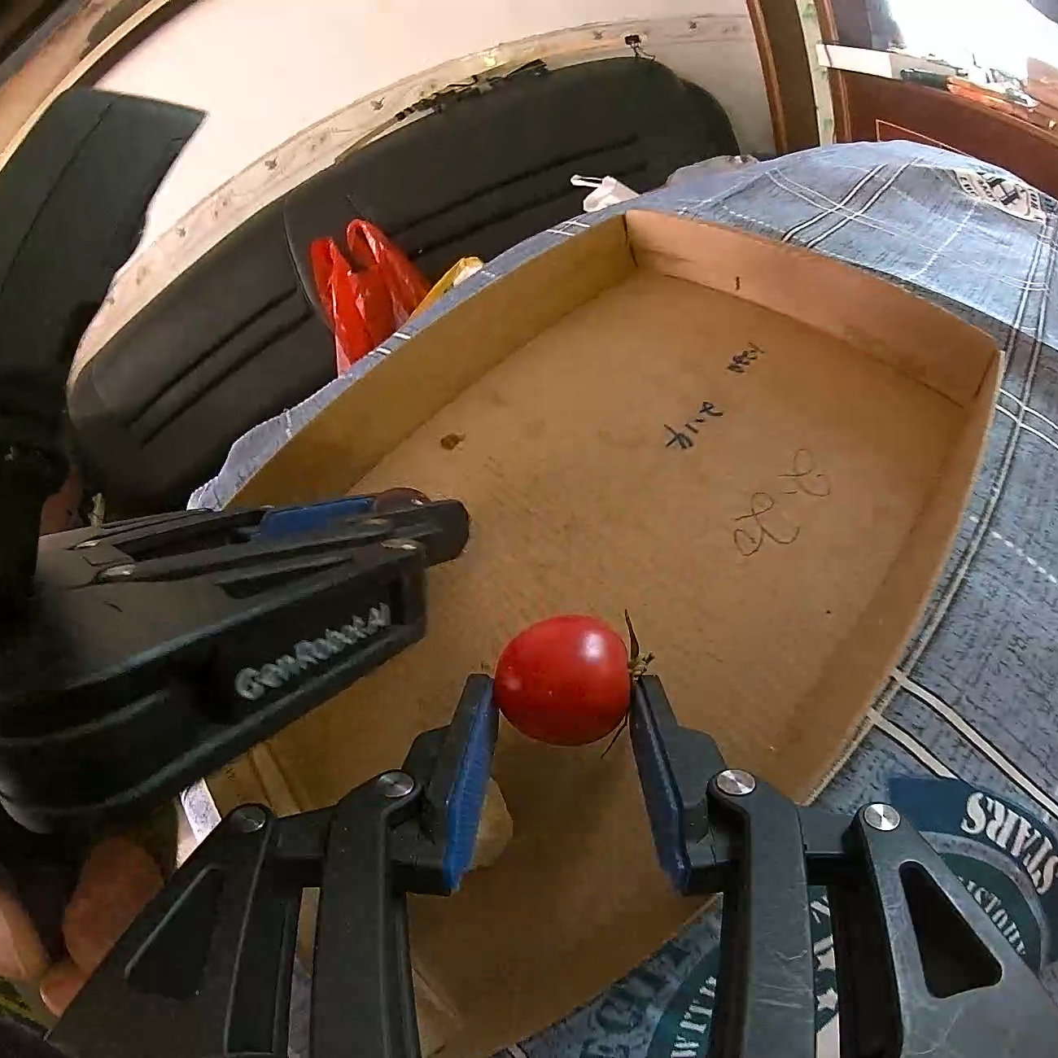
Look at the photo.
* **the tomato located at column 562, row 674 width across:** 0.03 metres
* **the tomato located at column 562, row 674/the shallow cardboard tray located at column 720, row 435 closer to camera:** the tomato
